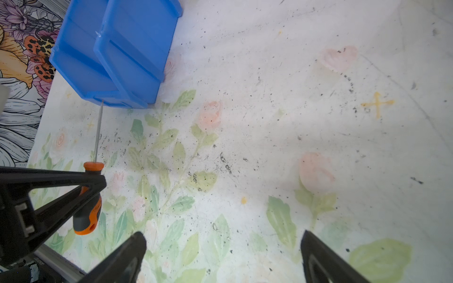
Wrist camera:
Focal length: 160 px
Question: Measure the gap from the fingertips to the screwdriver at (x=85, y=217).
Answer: 7.0 in

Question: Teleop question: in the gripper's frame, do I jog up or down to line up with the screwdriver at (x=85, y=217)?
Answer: down

